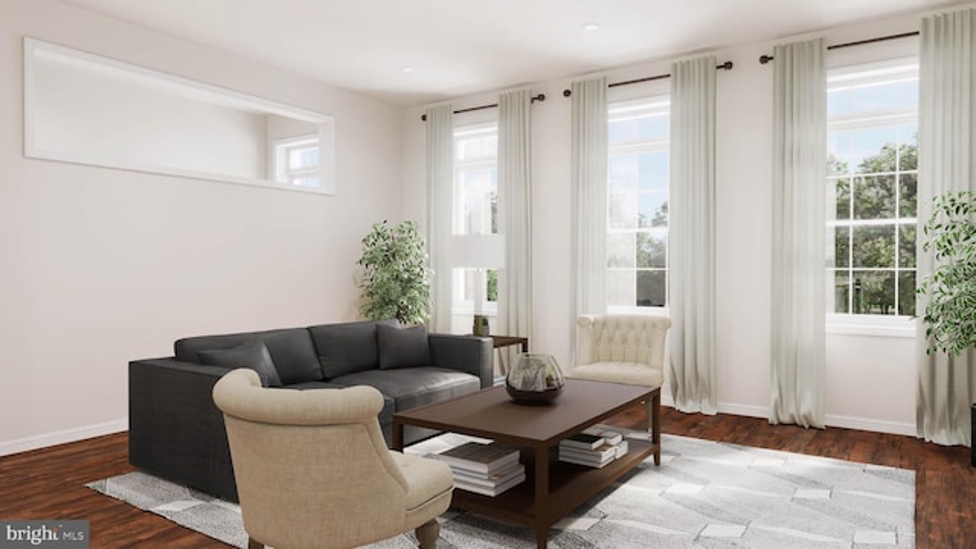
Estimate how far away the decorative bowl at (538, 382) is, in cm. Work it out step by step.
Edges: (505, 379), (564, 379)
Physical size ≈ 29.5 cm
Size in pixels = 564 - 505 = 59 px
Focal length ≈ 660 px
Distance = focal length × physical size / size in pixels = 660 × 29.5 / 59 = 330.0 cm
